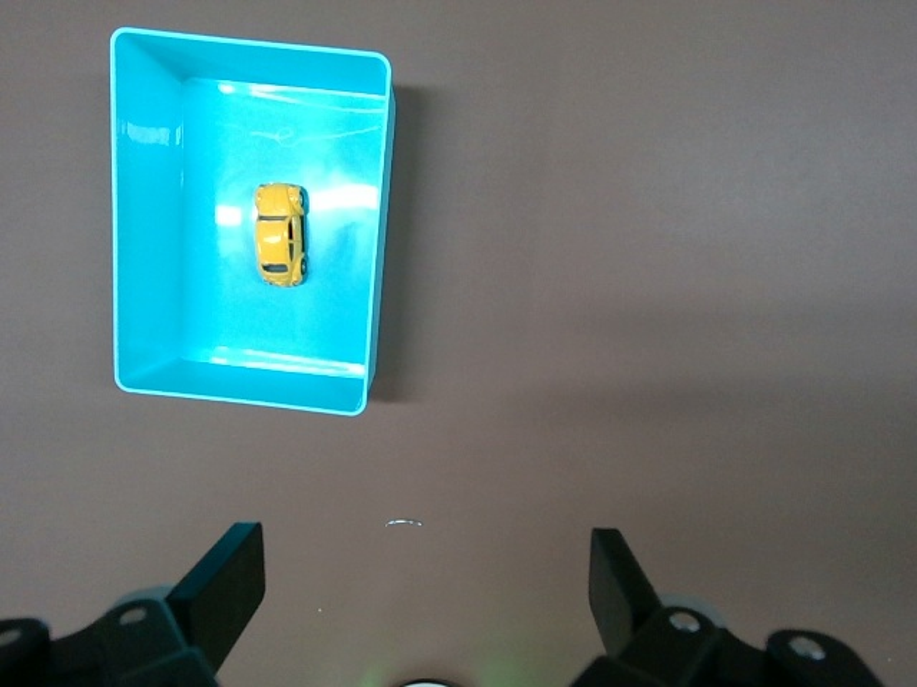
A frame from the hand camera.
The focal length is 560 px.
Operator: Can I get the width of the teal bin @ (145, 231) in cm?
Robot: Approximately 24.6 centimetres.
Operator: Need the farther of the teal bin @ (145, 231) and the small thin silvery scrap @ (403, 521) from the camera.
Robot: The small thin silvery scrap is the farther one.
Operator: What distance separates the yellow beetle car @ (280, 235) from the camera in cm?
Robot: Looks like 55.8 centimetres.
